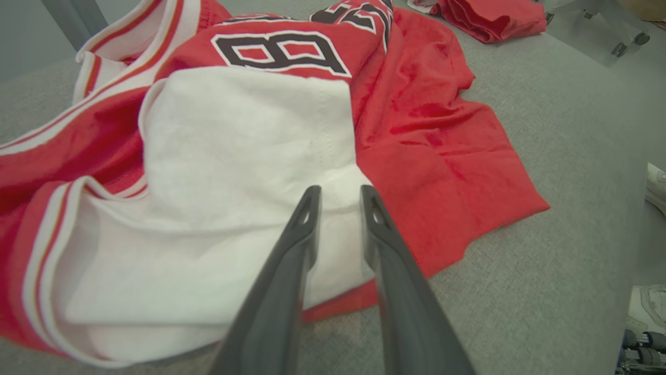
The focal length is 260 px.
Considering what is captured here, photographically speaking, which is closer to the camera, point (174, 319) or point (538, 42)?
point (174, 319)

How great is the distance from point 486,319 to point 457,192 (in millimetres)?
64

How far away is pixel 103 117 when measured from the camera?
101mm

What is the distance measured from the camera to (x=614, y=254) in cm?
16.1

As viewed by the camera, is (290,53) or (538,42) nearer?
(290,53)

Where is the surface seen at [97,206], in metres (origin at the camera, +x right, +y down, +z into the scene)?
(-0.082, 0.009, 0.086)

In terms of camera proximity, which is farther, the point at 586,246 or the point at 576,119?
the point at 576,119

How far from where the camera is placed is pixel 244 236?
96 millimetres

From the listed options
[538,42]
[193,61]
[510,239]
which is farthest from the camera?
[538,42]

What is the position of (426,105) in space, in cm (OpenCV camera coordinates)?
(6.1, -4.9, 16.5)

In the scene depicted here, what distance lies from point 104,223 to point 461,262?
0.16m

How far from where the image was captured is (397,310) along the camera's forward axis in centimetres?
6.1

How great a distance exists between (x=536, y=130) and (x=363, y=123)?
16.9cm

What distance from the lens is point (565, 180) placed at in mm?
183

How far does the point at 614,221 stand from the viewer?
0.17 m

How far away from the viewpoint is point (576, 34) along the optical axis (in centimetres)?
122.5

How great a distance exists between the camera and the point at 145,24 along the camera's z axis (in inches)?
5.59

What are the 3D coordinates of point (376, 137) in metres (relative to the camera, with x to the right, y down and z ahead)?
(0.025, -0.024, 0.143)

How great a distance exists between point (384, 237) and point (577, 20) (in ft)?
6.79

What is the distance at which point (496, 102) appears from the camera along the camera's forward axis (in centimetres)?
21.6

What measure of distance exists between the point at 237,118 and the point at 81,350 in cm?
8.9

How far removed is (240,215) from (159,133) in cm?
4.4

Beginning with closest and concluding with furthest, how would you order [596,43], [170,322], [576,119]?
1. [170,322]
2. [576,119]
3. [596,43]
